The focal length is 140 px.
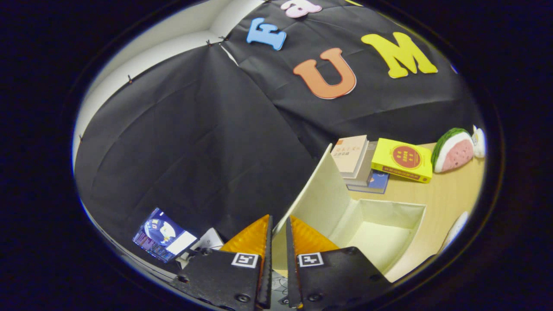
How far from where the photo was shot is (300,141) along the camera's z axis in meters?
0.999

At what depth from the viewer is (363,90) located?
1.787ft

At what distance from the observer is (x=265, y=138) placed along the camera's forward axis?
866 millimetres

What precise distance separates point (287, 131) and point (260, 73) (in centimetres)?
54.0

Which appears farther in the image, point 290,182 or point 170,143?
point 290,182

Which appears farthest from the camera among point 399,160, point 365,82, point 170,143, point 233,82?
point 233,82

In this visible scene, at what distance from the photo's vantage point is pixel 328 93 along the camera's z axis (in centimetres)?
68.7

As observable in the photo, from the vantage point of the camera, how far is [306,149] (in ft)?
3.341

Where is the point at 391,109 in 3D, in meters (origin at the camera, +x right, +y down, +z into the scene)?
(0.580, -0.294, 0.507)

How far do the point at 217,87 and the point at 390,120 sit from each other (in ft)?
3.405

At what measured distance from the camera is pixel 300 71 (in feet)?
2.252

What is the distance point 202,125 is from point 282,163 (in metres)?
0.573

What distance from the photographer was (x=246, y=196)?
823 mm

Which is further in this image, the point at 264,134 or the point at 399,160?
the point at 264,134

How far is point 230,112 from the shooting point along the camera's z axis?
29.84 inches

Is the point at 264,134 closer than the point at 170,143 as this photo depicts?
No

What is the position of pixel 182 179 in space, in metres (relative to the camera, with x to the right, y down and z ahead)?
(-0.561, 0.138, 0.640)

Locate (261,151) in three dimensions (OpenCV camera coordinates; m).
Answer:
(-0.120, -0.046, 0.857)

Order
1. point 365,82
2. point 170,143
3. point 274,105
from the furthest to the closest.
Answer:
point 274,105 → point 170,143 → point 365,82

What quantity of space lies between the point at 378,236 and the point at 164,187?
1029 millimetres

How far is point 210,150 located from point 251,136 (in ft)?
0.877

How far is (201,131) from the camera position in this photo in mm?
688

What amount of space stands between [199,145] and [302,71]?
78.5 centimetres
